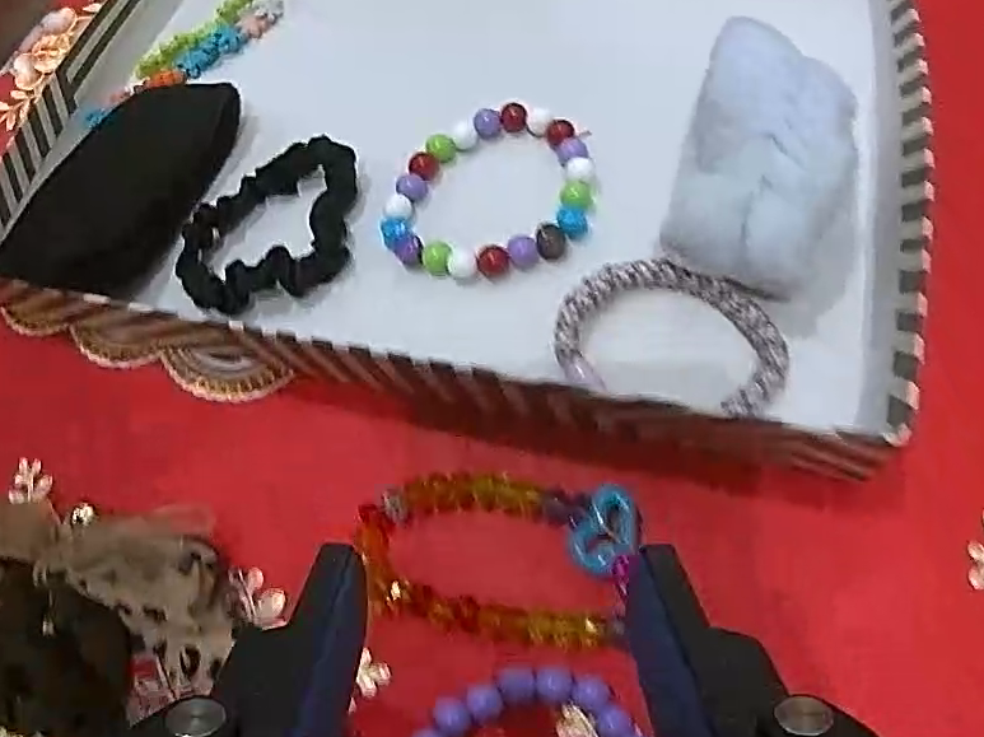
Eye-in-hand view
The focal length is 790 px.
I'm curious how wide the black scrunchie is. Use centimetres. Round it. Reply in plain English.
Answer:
In reality, the black scrunchie is 7cm wide.
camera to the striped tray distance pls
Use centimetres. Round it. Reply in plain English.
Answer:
The distance from the camera to the striped tray is 21cm.
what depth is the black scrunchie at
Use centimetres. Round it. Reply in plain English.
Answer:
Measured from the camera, the black scrunchie is 24cm away.
